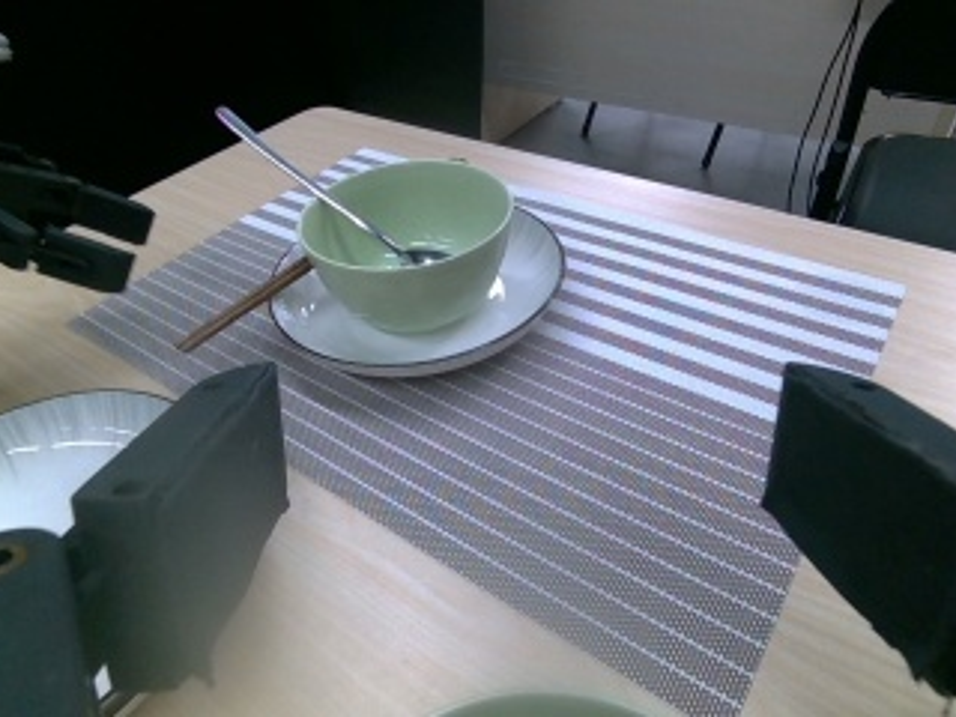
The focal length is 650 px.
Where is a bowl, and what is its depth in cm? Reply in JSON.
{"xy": [434, 201], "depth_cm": 41.4}
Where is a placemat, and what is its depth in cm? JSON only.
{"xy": [560, 464], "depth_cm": 31.4}
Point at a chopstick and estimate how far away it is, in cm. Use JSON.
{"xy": [225, 321], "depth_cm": 38.1}
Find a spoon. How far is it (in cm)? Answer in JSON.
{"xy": [291, 171], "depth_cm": 38.5}
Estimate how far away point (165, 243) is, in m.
0.509
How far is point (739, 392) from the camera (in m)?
0.338
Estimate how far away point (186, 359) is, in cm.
40.0
